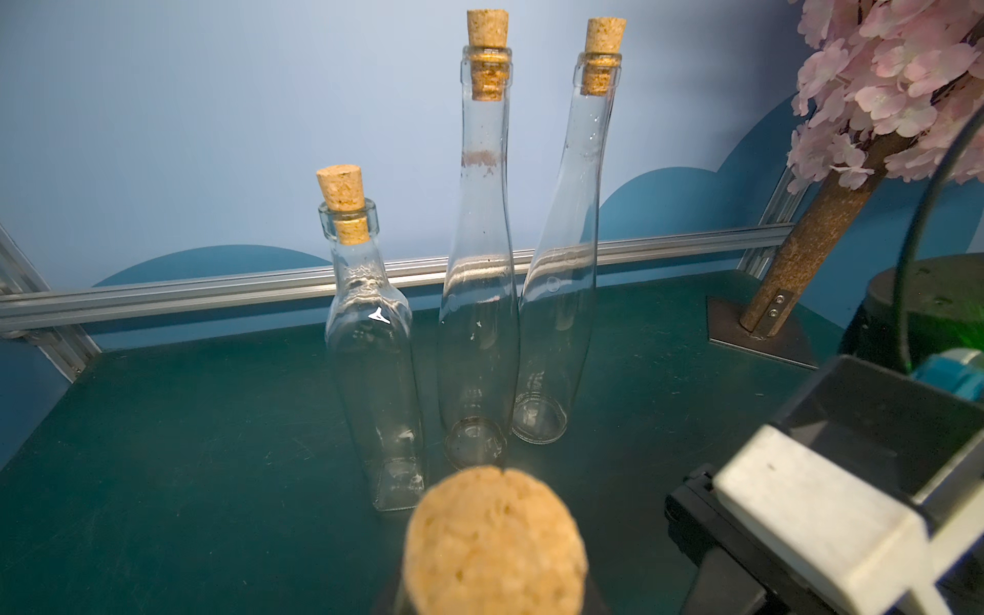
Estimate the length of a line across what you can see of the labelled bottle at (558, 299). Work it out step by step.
Real span: about 31.8 cm
Endpoints: (543, 443), (584, 51)
Span in the image = sqrt((584 - 543)^2 + (443 - 51)^2) = 394 px
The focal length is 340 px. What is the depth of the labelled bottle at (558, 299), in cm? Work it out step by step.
Distance = focal length * real span / span in the image = 340 * 31.8 / 394 = 27.4 cm
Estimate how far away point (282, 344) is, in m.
0.483
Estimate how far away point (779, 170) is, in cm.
65.5
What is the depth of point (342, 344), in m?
0.208
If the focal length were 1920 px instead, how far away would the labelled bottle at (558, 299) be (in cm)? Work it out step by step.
Distance = focal length * real span / span in the image = 1920 * 31.8 / 394 = 155.0 cm
